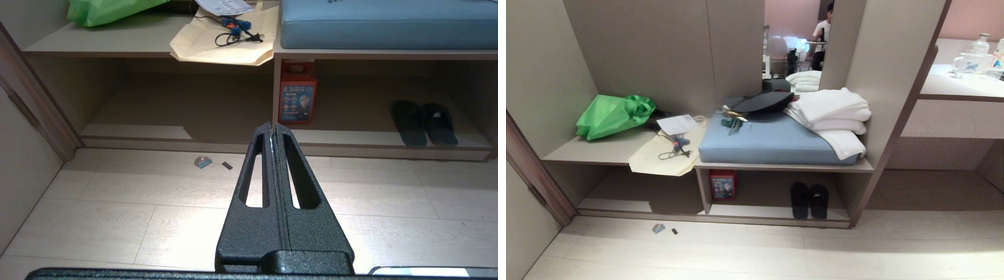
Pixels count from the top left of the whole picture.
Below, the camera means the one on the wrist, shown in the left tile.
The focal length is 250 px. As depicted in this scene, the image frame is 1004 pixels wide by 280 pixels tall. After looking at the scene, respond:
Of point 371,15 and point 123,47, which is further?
point 123,47

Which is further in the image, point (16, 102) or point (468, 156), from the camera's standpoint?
point (468, 156)

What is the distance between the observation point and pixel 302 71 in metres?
0.96

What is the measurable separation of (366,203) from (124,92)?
3.851 ft

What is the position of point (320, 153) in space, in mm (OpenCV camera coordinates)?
(283, 41, 993)

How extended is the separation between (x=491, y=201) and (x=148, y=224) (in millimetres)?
1149

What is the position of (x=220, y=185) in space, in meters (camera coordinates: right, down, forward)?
(-0.106, 0.157, 0.926)

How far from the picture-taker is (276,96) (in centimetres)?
83.7

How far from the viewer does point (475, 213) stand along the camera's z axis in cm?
81.2

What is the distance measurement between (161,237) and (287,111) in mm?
638

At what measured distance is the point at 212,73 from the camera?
1317 mm

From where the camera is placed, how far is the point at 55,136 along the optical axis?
95.8cm

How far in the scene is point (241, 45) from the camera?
75.5 centimetres

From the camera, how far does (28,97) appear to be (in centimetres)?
85.4

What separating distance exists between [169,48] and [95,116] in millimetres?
590

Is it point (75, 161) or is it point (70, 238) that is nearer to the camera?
point (70, 238)

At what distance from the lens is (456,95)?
1105 mm
